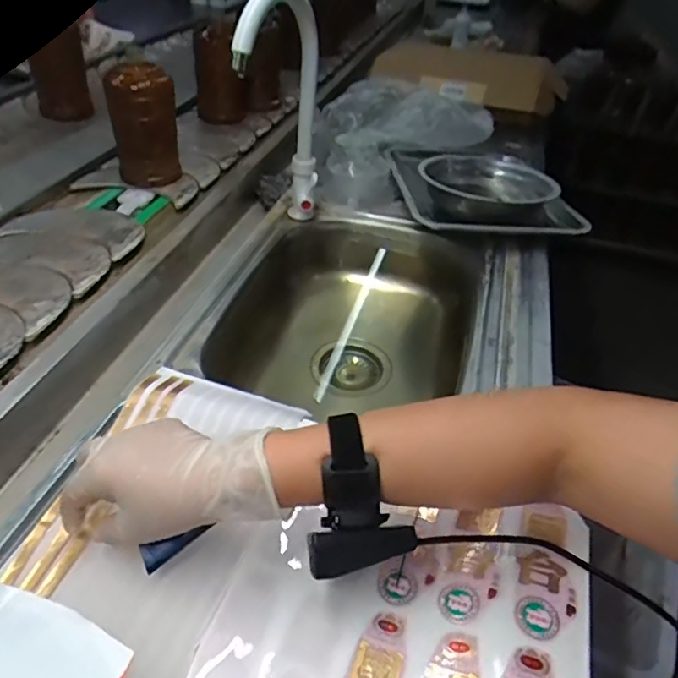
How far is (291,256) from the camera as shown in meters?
0.866

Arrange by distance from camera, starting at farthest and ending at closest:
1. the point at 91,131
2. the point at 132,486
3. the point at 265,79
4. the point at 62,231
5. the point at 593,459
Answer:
1. the point at 265,79
2. the point at 91,131
3. the point at 62,231
4. the point at 132,486
5. the point at 593,459

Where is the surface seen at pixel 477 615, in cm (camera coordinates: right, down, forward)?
(9.5, 19.1, 38.7)

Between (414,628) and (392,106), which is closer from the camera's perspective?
(414,628)

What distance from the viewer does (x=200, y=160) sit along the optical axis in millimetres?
913

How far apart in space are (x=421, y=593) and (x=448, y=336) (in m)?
0.410

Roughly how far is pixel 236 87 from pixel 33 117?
1.190 ft

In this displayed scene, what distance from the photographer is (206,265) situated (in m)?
0.757

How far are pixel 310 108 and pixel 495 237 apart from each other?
0.306 m

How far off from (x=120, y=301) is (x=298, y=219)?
317 mm

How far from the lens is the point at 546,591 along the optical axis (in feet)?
1.289

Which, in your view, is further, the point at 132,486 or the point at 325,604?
the point at 325,604

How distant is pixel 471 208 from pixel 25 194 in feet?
2.000

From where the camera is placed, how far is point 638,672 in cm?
76.9

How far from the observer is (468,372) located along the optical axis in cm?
61.1

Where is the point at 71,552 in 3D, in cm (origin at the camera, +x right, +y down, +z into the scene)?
(-19.7, 15.7, 41.5)

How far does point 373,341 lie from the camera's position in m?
0.769

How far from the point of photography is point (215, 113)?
3.429 feet

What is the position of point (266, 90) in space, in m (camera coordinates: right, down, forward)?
(-0.143, -0.492, 1.116)

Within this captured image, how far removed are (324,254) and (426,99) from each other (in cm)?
32.4

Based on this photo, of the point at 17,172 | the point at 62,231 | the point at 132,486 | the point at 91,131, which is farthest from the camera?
the point at 91,131

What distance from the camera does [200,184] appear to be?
0.850 m

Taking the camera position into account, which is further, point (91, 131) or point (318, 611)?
point (91, 131)
